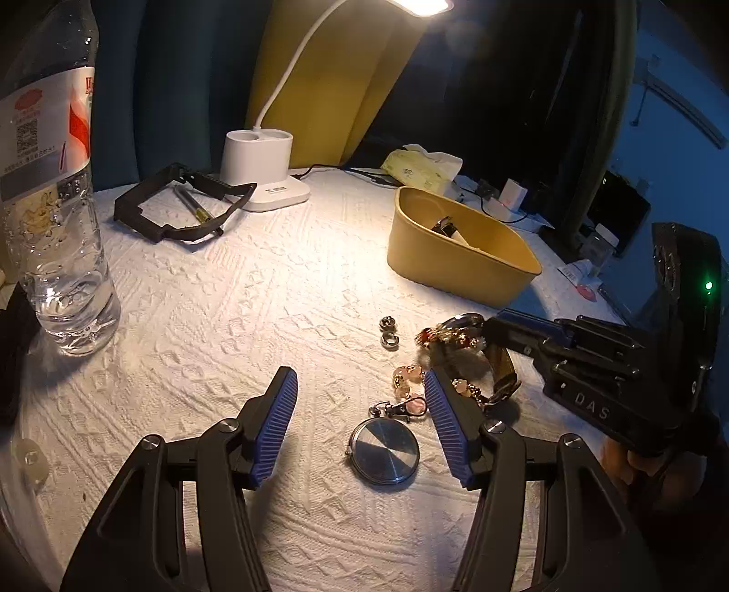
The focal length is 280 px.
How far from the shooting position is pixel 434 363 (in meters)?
0.192

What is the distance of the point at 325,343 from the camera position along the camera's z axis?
0.587 feet

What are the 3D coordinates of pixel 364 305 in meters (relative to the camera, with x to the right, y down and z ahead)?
(0.003, 0.006, 0.217)

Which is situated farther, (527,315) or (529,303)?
(529,303)

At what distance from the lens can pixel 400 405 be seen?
0.512ft

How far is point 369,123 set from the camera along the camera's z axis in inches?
16.39

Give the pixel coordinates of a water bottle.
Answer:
(50, 182)

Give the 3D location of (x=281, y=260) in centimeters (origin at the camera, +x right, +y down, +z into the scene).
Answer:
(-6.6, -3.2, 22.9)

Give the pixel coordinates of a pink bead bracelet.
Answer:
(406,378)

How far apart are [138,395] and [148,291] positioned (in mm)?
83

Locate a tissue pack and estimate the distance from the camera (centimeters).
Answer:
(424, 169), 40.2 centimeters

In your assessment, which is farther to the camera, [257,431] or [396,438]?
[396,438]

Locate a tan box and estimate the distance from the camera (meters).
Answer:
(456, 273), 0.243 meters

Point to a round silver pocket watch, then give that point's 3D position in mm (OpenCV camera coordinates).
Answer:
(384, 451), at (12, 78, 128)

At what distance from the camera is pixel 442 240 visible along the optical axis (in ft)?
0.726

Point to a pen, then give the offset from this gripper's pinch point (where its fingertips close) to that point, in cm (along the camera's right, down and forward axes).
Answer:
[194,207], offset (-17.4, -13.0, 11.7)

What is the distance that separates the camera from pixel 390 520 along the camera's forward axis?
0.105 metres

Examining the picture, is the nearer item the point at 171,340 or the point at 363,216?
the point at 171,340

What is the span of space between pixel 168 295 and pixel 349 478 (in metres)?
0.164

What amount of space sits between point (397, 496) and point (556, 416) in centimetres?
16.0

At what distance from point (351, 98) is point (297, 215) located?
222 millimetres

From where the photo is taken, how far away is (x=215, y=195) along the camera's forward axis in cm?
27.1

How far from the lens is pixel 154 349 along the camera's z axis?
0.132 m
